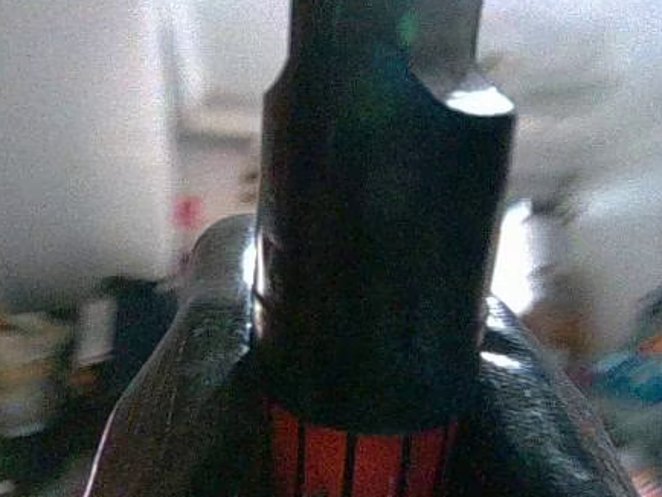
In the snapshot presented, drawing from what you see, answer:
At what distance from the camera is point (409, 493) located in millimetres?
62

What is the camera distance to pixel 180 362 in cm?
6.0

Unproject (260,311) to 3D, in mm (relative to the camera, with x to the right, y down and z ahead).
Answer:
(-7, 6, 61)

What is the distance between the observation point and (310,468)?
0.061m

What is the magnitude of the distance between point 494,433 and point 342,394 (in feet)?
0.050

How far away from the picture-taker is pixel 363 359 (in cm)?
5.8

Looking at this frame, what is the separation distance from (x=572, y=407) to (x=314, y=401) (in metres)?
0.025

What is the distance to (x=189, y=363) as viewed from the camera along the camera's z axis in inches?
2.33

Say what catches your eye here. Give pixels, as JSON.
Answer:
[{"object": "broom handle", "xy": [380, 163]}]

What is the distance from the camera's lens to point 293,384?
0.195 feet

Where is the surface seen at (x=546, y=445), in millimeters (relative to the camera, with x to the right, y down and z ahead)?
(20, 18, 58)

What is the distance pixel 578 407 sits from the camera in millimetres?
63

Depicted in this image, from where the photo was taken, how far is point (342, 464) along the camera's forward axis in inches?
2.39
